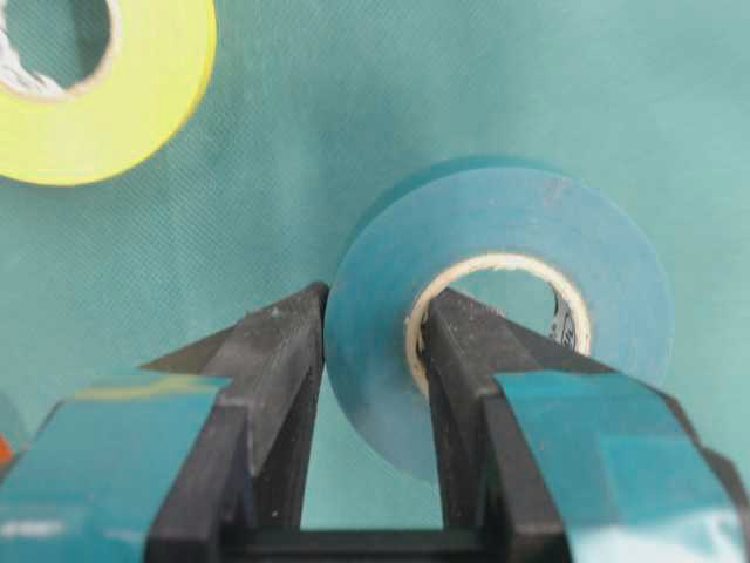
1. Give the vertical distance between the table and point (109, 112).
Approximately 18 millimetres
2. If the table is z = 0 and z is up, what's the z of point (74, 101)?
Approximately 18 millimetres
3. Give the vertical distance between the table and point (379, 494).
Approximately 0 millimetres
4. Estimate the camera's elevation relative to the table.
Approximately 210 millimetres
